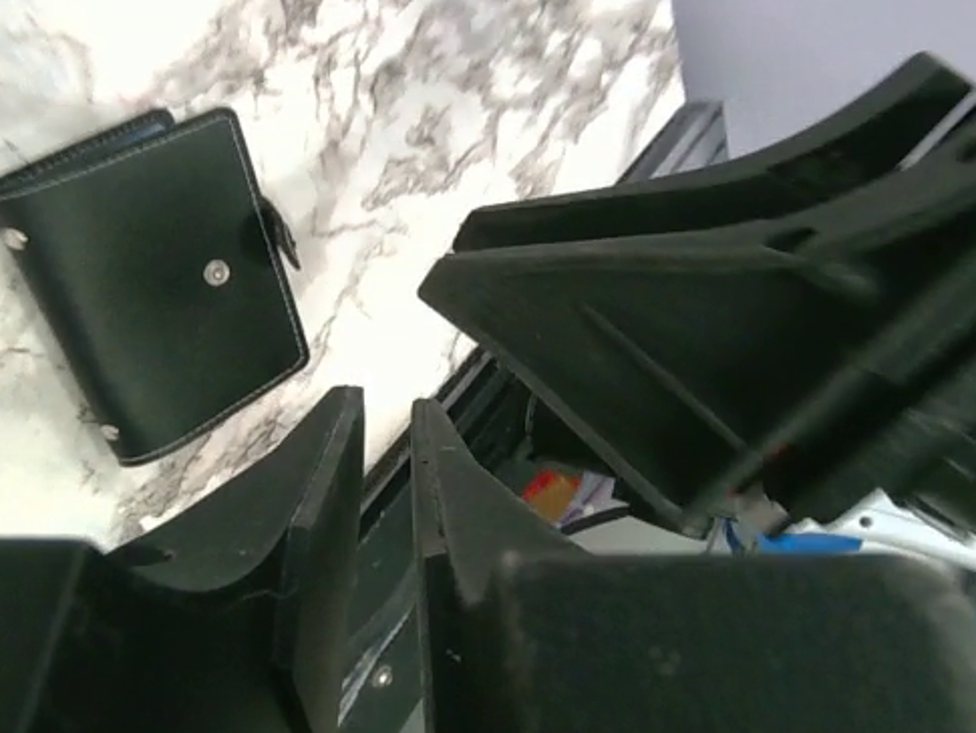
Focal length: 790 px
Determine the physical width of the card holder @ (x=147, y=242).

84 mm

